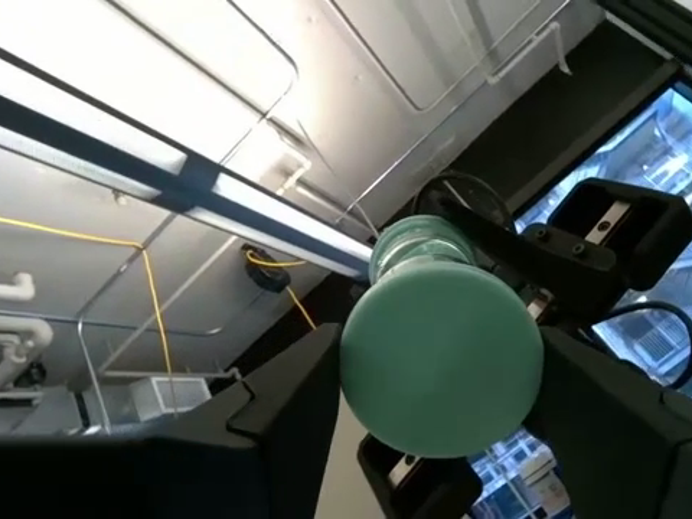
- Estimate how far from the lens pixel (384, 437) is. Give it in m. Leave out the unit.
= 0.10
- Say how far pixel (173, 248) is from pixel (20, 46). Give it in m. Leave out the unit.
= 1.02
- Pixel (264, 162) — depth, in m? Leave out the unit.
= 2.18
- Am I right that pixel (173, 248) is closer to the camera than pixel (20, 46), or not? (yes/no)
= no
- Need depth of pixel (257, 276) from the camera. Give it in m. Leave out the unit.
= 2.55
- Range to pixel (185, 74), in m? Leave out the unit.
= 1.75
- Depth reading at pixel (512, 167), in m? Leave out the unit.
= 2.71
